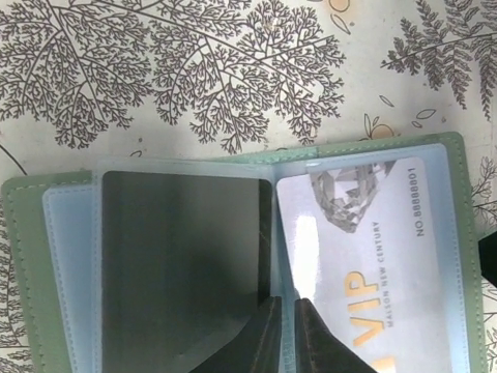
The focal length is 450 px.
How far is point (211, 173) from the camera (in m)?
0.146
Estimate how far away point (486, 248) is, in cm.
17.1
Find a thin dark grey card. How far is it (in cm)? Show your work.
Pixel: (184, 223)
Edges: (103, 279), (269, 279)
Apparent size = 269 - 103 = 166 px
True size ≈ 5.3 cm
Depth = focal length · true size / apparent size = 450 · 5.3 / 166 = 14.4 cm
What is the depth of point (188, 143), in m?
0.151
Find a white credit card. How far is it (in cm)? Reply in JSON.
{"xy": [358, 223], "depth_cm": 16.0}
